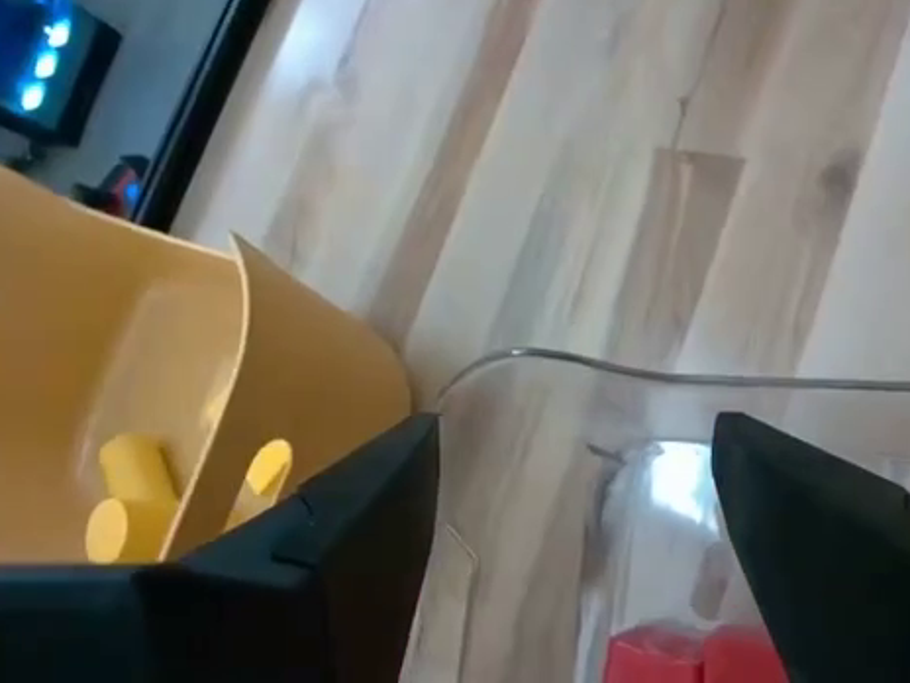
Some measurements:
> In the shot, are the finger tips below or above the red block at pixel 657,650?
Above
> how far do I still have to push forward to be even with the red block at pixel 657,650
74 millimetres
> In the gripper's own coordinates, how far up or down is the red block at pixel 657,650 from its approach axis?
124 millimetres down
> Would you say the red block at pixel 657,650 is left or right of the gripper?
Right
